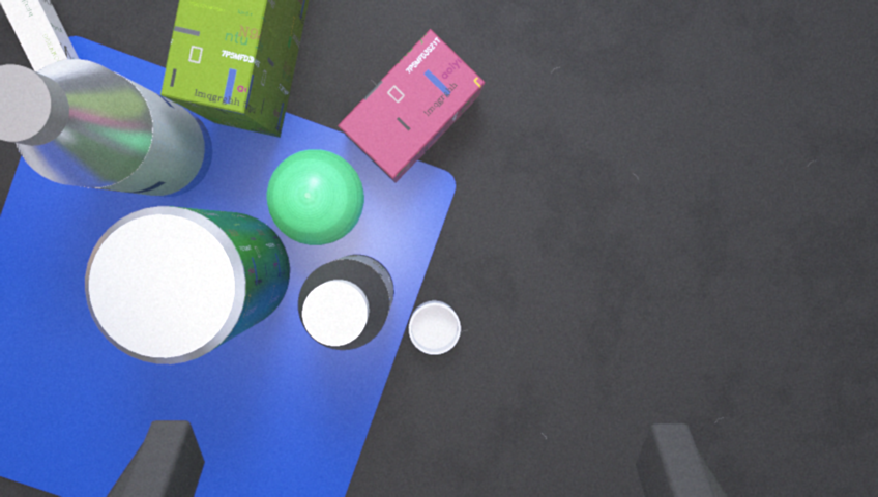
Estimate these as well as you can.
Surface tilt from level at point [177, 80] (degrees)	0
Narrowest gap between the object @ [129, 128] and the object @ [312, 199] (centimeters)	5
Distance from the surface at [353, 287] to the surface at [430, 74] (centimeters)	14
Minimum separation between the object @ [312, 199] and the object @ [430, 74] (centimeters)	1
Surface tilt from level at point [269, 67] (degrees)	90
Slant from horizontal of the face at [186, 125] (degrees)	90
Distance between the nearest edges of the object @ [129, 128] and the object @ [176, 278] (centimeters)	2
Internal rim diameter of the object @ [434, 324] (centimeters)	3
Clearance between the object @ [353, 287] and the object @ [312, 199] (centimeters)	1
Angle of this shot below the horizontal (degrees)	87
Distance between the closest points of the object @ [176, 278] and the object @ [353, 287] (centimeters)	2
